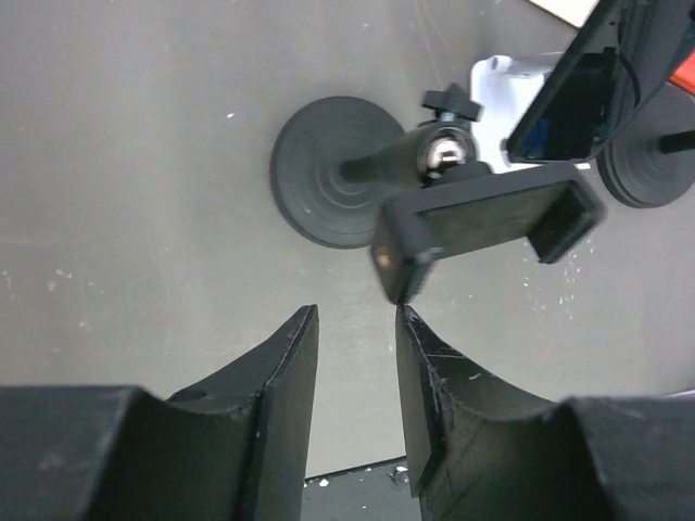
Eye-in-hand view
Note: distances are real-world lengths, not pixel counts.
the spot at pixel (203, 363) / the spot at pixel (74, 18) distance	24.5 cm
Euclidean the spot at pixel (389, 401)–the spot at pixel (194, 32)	31.4 cm
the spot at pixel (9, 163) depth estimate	26.9 cm
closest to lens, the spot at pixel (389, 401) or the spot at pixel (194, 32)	the spot at pixel (194, 32)
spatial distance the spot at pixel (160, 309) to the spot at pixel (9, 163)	13.2 cm
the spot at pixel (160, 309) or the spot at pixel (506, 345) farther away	the spot at pixel (506, 345)
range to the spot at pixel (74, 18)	27.0 cm
